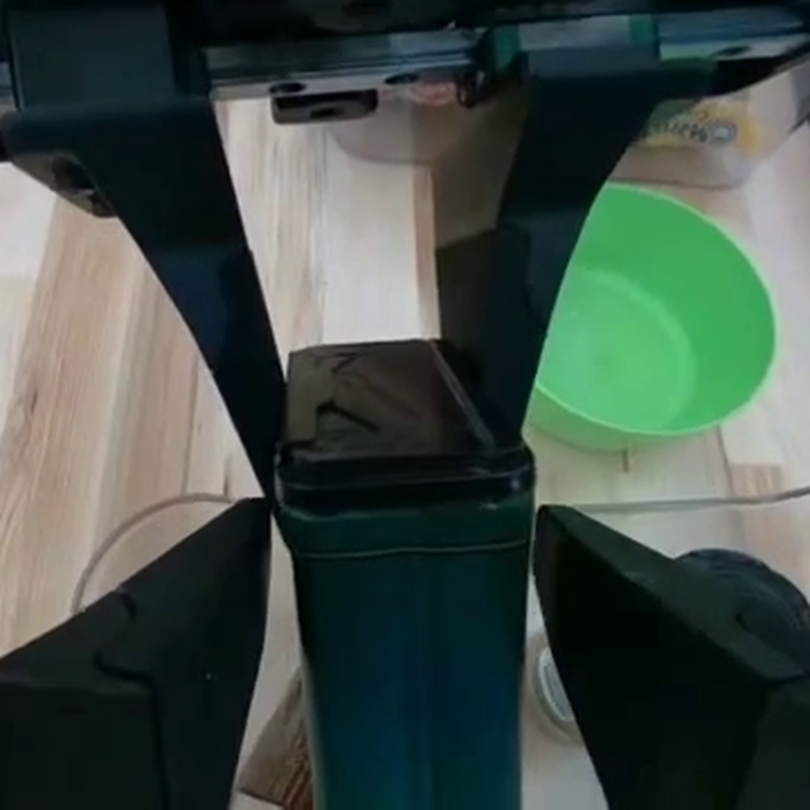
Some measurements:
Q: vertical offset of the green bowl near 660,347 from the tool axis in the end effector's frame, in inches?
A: down by 1.3
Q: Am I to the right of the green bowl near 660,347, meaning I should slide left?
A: no
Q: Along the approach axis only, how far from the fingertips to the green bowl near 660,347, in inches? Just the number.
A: 8.8
